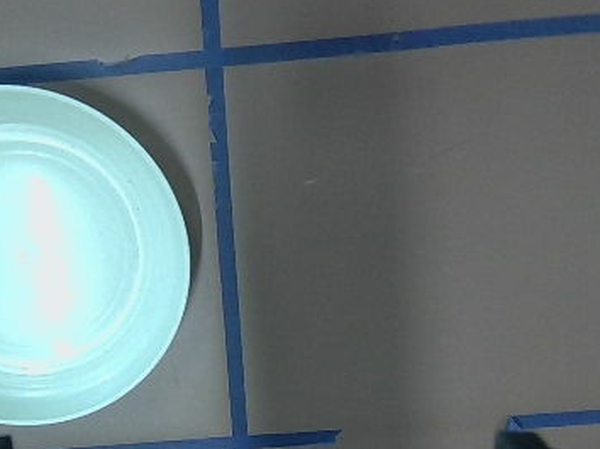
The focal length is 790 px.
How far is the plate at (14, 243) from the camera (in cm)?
46.5
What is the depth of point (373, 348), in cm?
48.2
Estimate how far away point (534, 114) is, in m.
0.441
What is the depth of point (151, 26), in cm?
43.0
